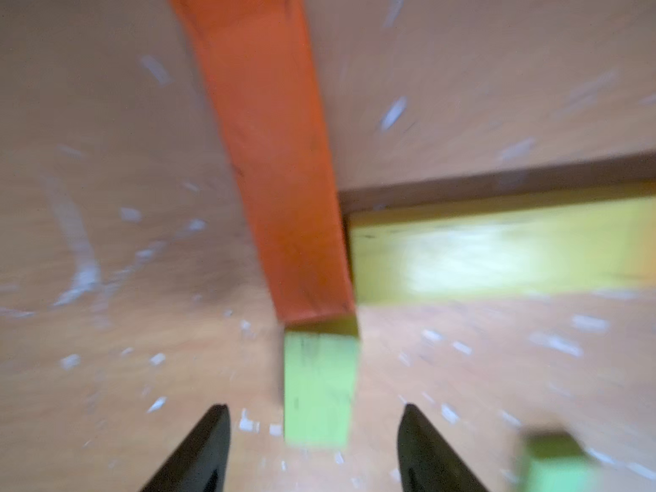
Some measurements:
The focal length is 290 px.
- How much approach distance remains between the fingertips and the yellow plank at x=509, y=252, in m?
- 0.024 m.
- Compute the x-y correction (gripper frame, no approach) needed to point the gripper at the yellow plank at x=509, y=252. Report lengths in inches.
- Right 2.7 in, then up 1.8 in.
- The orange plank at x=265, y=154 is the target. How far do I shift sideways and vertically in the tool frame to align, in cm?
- Left 1.2 cm, then up 7.6 cm.
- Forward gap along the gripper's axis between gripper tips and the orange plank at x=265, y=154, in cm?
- 2.5 cm.
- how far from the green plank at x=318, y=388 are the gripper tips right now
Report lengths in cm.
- 2.4 cm.
